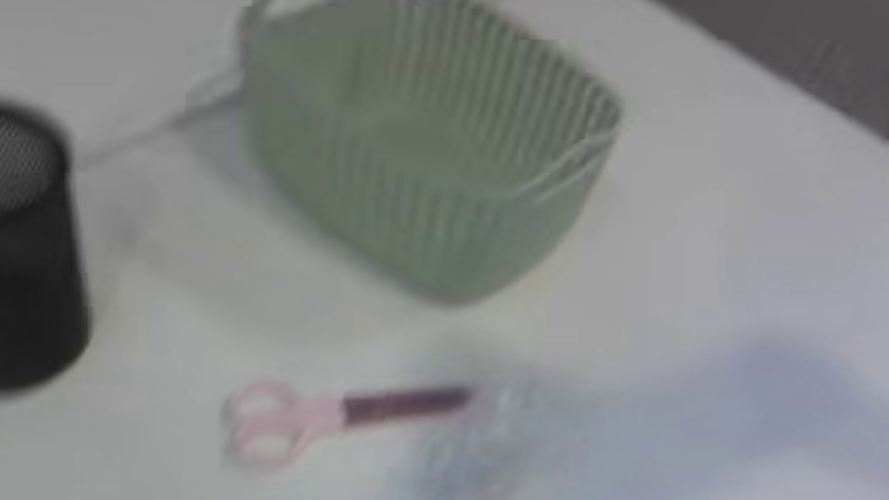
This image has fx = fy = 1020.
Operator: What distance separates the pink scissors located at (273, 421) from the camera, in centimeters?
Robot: 50.6 centimeters
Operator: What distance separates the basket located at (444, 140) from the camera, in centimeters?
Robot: 66.8 centimeters
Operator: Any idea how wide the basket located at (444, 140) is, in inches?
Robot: 8.5 inches
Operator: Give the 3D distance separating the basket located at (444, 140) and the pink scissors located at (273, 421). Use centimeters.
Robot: 24.7 centimeters
